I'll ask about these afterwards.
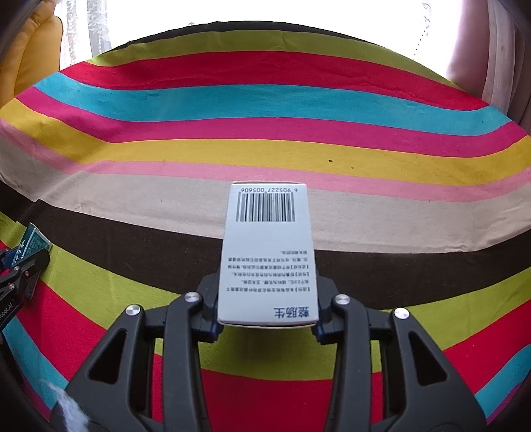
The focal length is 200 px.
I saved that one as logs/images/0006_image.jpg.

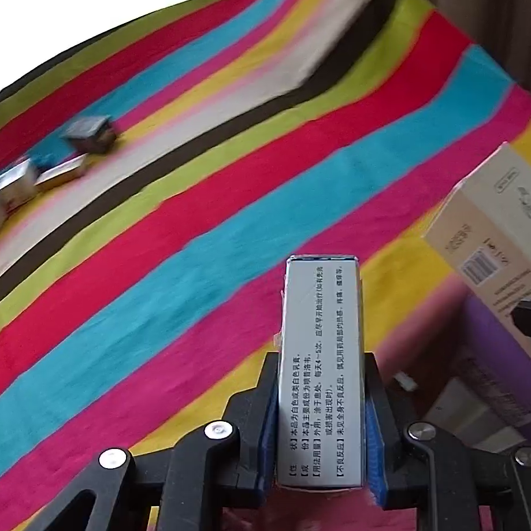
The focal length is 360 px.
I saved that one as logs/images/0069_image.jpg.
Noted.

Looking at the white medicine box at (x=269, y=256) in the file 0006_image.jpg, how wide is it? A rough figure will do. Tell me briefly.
About 39 mm.
